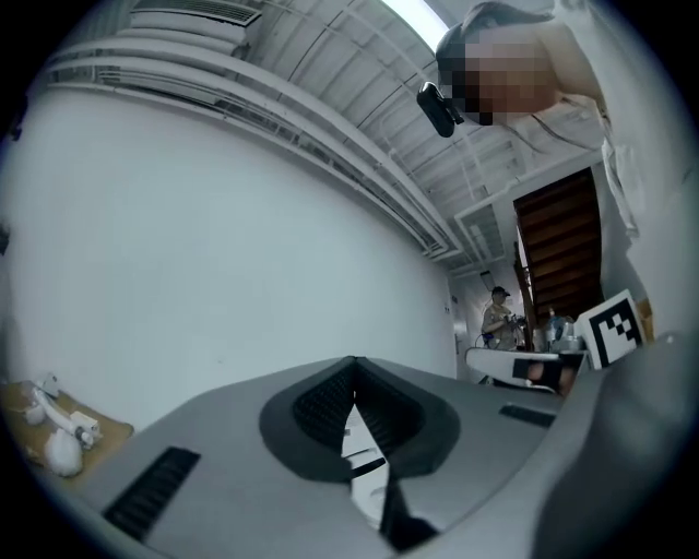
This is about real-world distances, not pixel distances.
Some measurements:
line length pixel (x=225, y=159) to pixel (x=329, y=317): 48.9in.
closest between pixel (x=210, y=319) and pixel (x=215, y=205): Pixel (x=210, y=319).
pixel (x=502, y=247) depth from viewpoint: 88.2in.
